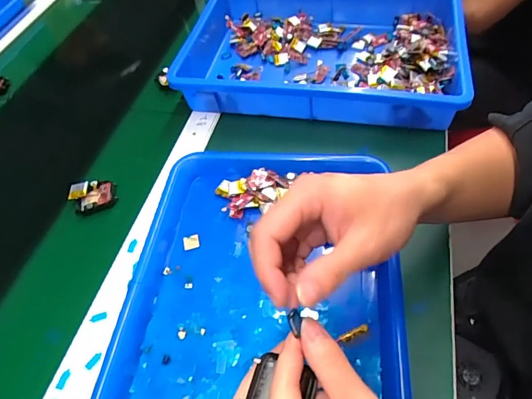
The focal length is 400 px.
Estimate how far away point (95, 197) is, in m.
0.47
